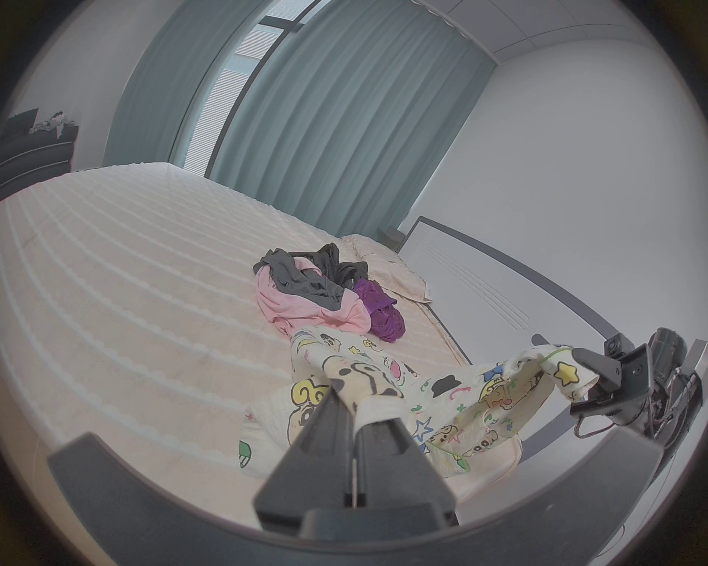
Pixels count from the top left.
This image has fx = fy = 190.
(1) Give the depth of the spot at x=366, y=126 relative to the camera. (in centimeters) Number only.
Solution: 128.4
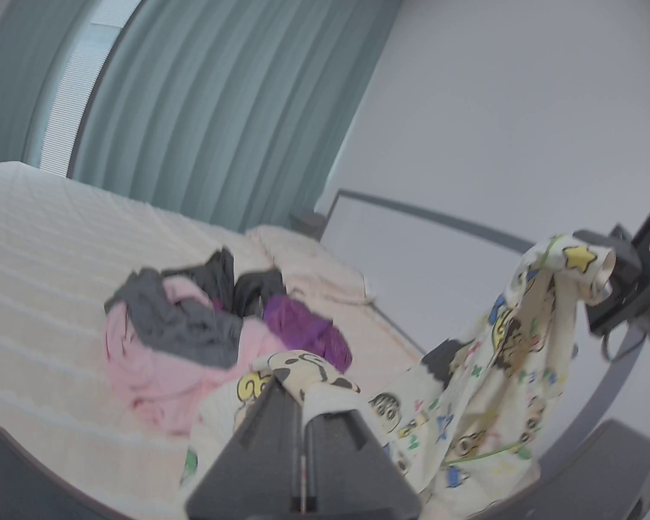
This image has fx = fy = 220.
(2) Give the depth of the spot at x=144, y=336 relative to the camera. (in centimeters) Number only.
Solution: 27.2
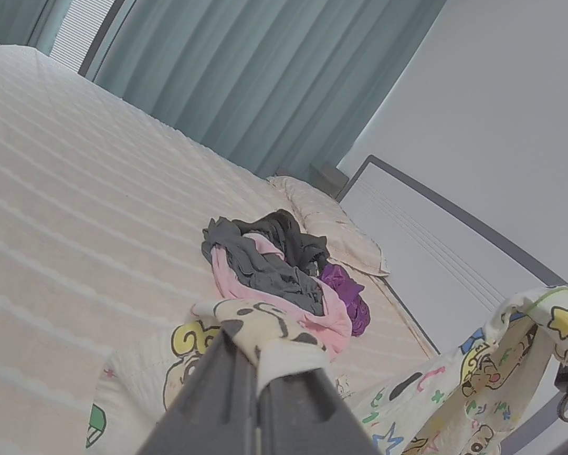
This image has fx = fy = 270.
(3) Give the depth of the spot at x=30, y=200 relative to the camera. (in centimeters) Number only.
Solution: 35.3
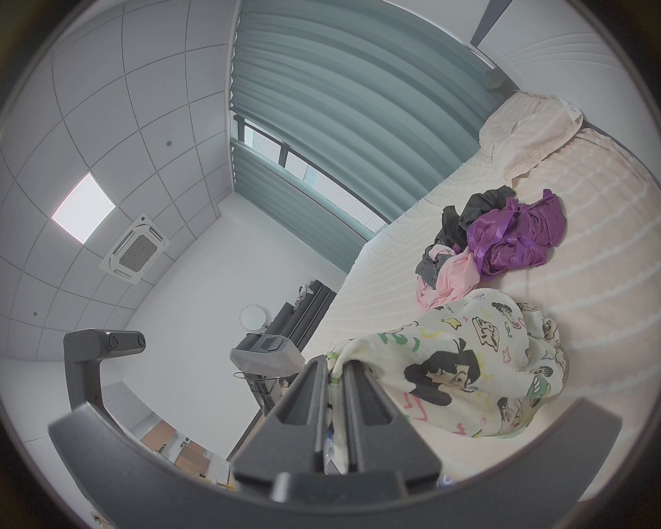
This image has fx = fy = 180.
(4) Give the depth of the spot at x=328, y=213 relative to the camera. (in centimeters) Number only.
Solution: 242.2
